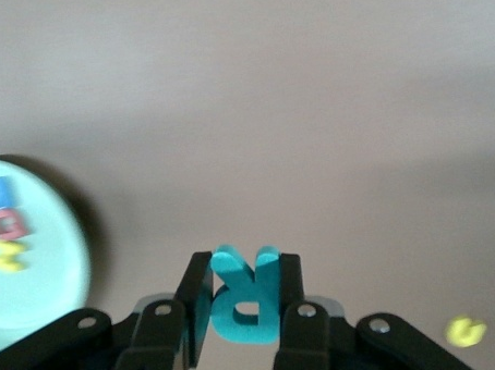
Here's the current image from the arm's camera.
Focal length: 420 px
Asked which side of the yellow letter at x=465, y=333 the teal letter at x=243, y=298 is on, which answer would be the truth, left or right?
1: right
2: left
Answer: 2
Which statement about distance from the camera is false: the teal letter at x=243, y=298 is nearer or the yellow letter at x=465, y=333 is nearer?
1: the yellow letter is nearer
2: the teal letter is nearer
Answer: 1
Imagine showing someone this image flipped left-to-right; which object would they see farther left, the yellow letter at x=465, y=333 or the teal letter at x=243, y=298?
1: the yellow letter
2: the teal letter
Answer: 1
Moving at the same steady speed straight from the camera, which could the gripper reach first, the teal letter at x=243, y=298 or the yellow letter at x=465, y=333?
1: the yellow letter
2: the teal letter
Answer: 2
